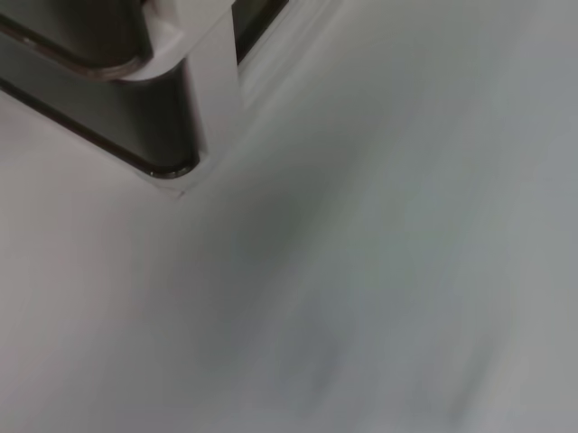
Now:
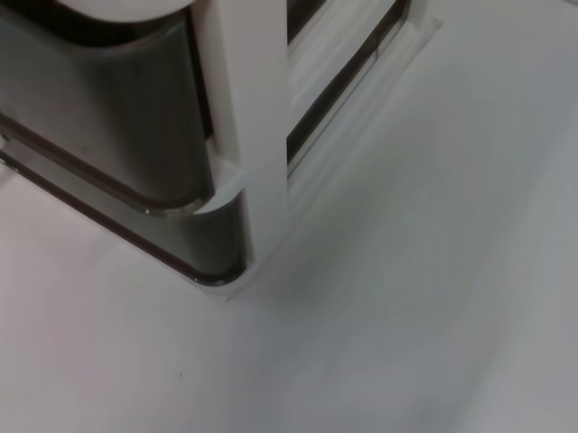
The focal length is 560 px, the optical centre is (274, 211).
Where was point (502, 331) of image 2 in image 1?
[451, 225]
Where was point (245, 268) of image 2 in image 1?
[197, 161]
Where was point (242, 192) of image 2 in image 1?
[185, 62]
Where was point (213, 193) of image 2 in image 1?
[151, 55]
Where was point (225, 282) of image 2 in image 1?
[177, 175]
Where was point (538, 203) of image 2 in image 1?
[493, 103]
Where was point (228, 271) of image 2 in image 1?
[180, 164]
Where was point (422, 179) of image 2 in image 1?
[379, 79]
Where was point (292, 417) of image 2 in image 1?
[243, 305]
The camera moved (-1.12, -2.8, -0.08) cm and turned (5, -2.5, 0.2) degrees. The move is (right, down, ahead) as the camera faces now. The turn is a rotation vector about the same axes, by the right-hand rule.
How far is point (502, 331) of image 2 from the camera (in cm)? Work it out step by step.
Match in image 1: (451, 225)
Lens distortion: small
With the camera's turn undone = (451, 225) rotated by (-5, 2.5, -0.2) degrees = (480, 274)
Parallax in y = 274 − 331 = -57 px
Pixels from centre = 274 − 211 = 63 px
Depth = (focal length × move down − pixels from centre × move ahead) ÷ parallax = (560 × (-2.8) − 63 × (-0.08)) ÷ (-57) = (-1568 − (-5.04)) ÷ (-57) = -1562.96 ÷ (-57) = 27.4 cm
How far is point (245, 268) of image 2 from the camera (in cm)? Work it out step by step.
Match in image 1: (197, 161)
Lens distortion: small
With the camera's turn undone = (197, 161) rotated by (-5, 2.5, -0.2) degrees = (222, 210)
Parallax in y = 210 − 268 = -58 px
Pixels from centre = 210 − 211 = -1 px
Depth = (focal length × move down − pixels from centre × move ahead) ÷ parallax = (560 × (-2.8) − (-1) × (-0.08)) ÷ (-58) = (-1568 − 0.08) ÷ (-58) = -1568.08 ÷ (-58) = 27.0 cm
